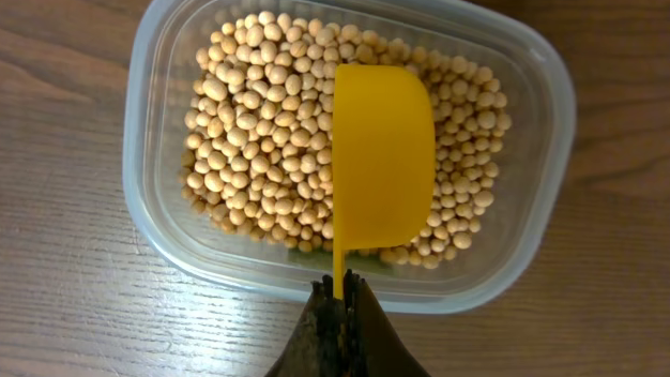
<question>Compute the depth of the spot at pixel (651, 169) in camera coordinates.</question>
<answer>22.0 centimeters.</answer>
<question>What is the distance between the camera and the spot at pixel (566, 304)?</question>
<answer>23.5 centimeters.</answer>
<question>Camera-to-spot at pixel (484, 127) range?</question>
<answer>14.8 centimeters.</answer>
